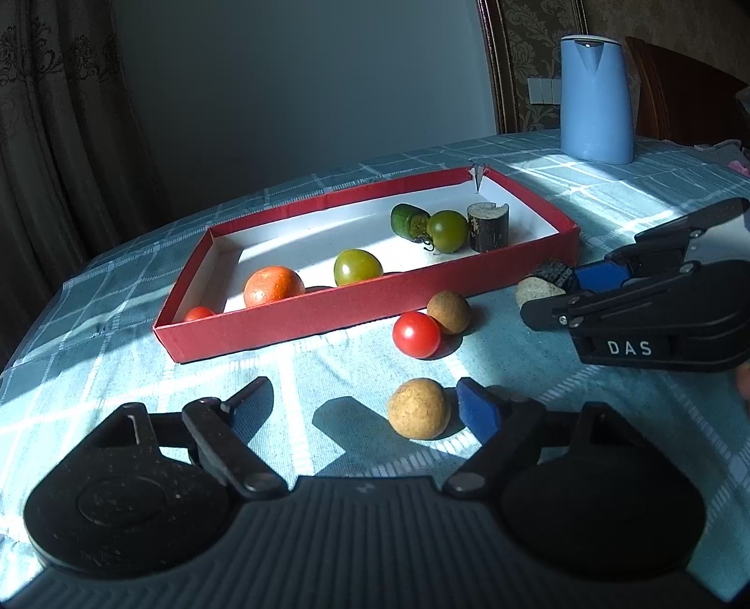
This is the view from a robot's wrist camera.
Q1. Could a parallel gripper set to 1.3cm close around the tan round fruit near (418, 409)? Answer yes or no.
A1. No

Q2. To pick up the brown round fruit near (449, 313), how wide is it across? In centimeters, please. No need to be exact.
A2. Approx. 3cm

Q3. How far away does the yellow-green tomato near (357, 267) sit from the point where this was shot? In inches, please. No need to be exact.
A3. Approx. 9in

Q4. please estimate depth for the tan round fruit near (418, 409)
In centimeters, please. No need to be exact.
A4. Approx. 14cm

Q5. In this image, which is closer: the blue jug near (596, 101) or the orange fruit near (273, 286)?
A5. The orange fruit

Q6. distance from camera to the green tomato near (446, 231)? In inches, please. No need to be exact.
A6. Approx. 11in

